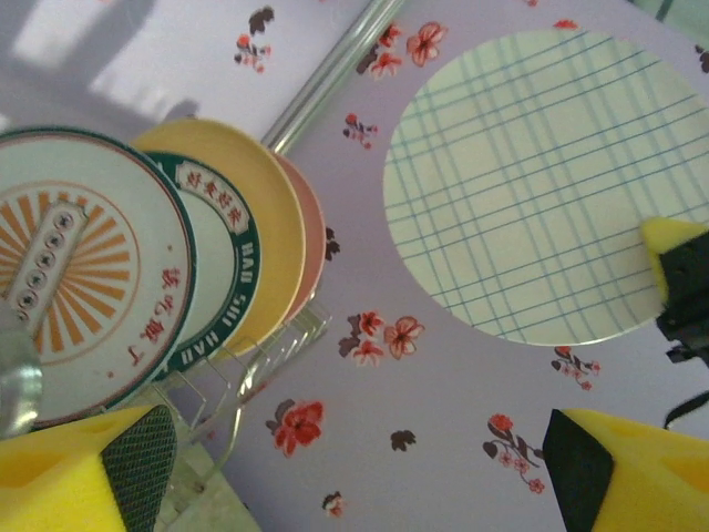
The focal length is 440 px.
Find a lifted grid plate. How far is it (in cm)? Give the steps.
Location: (543, 178)
Edge pixels: (546, 30), (546, 345)
Apparent span = 345 - 30 = 315 px
Real span ≈ 24.9 cm
Distance from the camera = focal length · real span / apparent span = 440 · 24.9 / 315 = 34.8 cm
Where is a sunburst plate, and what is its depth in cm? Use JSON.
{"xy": [78, 267], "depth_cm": 26.4}
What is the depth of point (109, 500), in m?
0.073
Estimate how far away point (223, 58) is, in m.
0.574
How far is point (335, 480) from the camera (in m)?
0.713
